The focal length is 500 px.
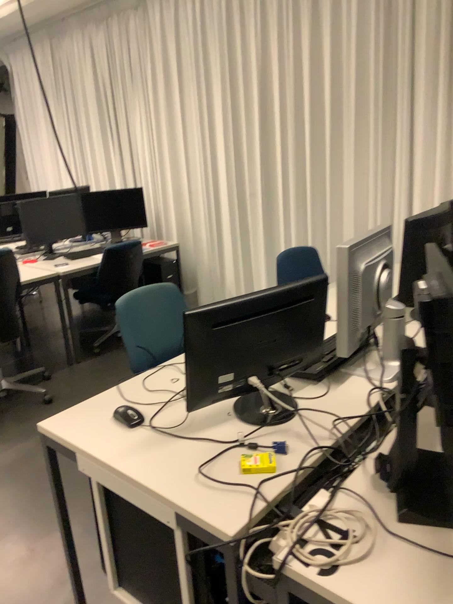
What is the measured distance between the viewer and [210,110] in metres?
4.15

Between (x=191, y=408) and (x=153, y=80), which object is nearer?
(x=191, y=408)

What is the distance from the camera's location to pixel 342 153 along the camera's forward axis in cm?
345

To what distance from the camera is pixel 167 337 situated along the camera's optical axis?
2.28 meters

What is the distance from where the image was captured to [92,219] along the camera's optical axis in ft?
14.6

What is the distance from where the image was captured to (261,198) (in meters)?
4.01

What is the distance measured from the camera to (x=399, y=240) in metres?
1.93

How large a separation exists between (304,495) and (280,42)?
3263 mm

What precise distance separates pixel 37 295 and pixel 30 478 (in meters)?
1.81

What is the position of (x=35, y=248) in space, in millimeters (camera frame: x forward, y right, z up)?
(4203, -1594, 399)

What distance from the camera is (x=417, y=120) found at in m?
3.06

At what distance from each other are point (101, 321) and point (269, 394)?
3.13 m

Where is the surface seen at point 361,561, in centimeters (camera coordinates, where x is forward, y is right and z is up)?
(95, 26, -51)

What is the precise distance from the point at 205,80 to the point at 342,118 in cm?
132

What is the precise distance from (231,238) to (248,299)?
301 centimetres

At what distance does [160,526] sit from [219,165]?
3.36 m

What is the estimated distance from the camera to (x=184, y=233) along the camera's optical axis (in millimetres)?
4715

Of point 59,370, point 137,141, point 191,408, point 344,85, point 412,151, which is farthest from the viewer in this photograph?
point 137,141

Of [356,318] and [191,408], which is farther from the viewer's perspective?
[356,318]

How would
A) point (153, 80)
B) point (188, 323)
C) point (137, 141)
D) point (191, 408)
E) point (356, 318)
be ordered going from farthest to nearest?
point (137, 141) → point (153, 80) → point (356, 318) → point (191, 408) → point (188, 323)

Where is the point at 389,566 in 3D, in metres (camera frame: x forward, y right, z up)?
(0.94, 0.31, -0.51)

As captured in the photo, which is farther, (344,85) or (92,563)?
(344,85)

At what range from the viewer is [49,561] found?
6.36 feet
